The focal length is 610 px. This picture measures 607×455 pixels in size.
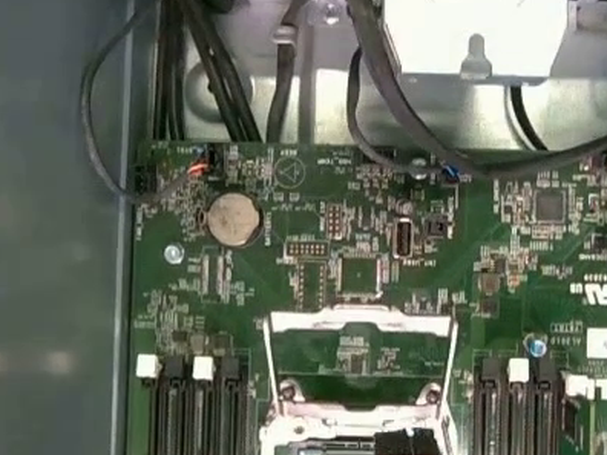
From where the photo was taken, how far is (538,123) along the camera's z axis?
9.52 inches

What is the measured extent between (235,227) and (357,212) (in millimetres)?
47

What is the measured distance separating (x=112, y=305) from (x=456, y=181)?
0.452ft

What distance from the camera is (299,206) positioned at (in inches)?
9.43

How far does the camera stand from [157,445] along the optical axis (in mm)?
243

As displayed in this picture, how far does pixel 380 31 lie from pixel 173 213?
0.12 m

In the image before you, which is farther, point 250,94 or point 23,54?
point 250,94

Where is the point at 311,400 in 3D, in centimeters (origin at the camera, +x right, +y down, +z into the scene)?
(0.4, 6.7, 23.8)

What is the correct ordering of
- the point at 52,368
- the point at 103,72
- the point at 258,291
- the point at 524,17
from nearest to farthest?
the point at 524,17 < the point at 52,368 < the point at 103,72 < the point at 258,291

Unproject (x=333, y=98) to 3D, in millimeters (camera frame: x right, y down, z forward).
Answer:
(13, -53, 251)

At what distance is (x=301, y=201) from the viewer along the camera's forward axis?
0.24 m

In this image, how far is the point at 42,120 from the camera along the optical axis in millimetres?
181

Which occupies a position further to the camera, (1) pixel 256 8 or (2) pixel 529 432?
(1) pixel 256 8

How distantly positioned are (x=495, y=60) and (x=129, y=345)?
0.17m

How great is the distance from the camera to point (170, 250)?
0.797 ft

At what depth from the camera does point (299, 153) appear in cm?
23.9

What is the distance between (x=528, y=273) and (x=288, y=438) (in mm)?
112

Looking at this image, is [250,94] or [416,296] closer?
[416,296]

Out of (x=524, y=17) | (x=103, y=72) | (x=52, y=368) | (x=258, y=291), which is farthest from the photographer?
(x=258, y=291)

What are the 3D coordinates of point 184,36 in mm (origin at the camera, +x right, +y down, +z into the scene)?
(-49, -81, 259)

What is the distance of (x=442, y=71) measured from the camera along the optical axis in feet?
0.50

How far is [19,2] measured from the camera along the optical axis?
0.16 metres

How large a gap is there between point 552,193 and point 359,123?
0.270 ft
